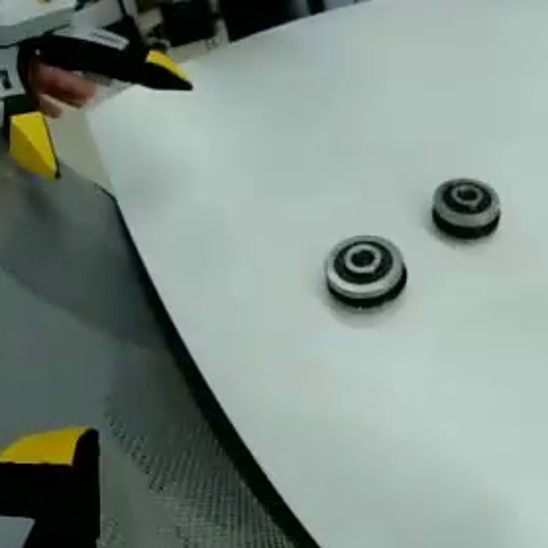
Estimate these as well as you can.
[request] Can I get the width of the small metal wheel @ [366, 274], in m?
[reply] ~0.039 meters
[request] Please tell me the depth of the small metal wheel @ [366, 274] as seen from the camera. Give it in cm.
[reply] ~20.8 centimeters
